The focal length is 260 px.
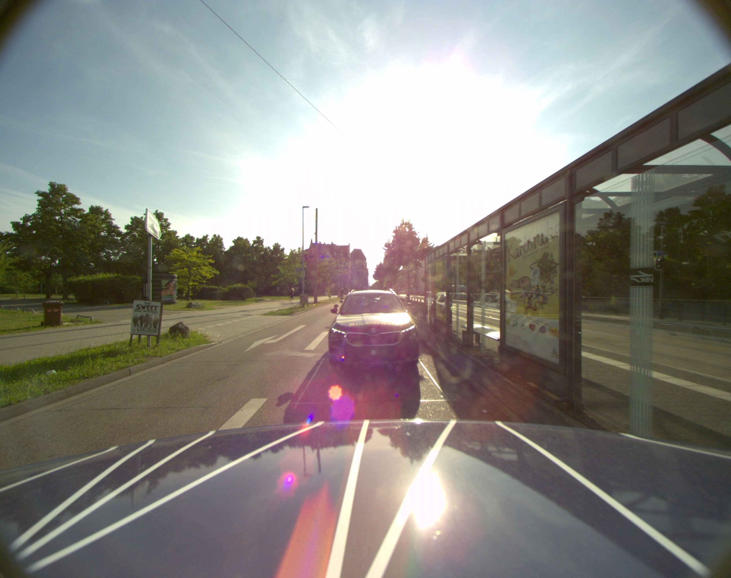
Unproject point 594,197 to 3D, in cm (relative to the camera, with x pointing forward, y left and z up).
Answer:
(236, -210, 87)

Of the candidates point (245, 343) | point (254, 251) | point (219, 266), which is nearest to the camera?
point (245, 343)

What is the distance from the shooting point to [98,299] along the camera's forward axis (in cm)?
2245

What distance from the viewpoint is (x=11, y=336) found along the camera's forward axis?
8.18 metres

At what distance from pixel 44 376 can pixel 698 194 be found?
1034 cm

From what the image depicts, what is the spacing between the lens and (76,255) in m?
29.5

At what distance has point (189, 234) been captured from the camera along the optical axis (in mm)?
44370

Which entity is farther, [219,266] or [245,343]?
[219,266]

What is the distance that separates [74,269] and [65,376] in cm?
3937

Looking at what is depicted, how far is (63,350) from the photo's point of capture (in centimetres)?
662

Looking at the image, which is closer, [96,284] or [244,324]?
[244,324]

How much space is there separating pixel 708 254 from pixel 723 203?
2511cm

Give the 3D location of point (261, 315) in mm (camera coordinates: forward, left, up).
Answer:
(16090, 6616, -1491)

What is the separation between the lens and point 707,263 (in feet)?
60.9

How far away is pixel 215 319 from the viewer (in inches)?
535

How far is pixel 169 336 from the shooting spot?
7842 mm

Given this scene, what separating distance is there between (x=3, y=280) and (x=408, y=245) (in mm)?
26389

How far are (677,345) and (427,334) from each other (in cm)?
771

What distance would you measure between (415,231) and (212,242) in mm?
45852

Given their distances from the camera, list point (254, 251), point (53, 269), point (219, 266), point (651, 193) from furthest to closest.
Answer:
point (254, 251)
point (219, 266)
point (53, 269)
point (651, 193)

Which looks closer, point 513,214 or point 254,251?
point 513,214

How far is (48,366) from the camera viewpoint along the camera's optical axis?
512 centimetres

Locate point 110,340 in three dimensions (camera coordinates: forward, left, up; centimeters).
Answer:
(800, 798, -151)
